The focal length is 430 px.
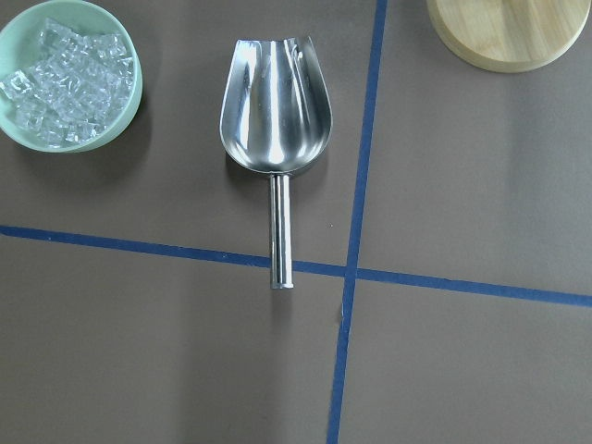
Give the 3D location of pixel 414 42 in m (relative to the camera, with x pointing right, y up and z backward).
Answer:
(0.113, 0.172, -0.412)

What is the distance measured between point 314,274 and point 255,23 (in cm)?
25.0

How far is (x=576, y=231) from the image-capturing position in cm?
39.0

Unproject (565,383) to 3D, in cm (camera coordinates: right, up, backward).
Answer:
(23.9, -14.5, -37.8)

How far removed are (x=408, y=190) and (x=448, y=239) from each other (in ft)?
0.190

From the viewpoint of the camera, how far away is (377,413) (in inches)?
15.04

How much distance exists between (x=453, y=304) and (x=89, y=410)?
0.347 m

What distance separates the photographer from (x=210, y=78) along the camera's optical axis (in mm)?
416

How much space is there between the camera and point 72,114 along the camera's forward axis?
37.8 cm

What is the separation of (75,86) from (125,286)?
18.7 cm

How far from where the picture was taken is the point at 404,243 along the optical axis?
0.395 m

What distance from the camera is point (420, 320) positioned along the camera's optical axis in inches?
15.27

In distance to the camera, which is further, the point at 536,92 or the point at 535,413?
the point at 536,92

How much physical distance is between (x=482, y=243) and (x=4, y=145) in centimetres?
46.8

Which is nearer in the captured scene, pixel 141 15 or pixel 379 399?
pixel 379 399

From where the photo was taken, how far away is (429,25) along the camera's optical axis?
41.2 cm

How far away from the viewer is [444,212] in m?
0.396

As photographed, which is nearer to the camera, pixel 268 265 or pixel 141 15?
pixel 268 265

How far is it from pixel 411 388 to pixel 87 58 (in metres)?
0.415

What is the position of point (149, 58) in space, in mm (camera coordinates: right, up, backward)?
(-145, 159, -421)

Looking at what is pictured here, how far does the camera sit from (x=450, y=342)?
385 millimetres
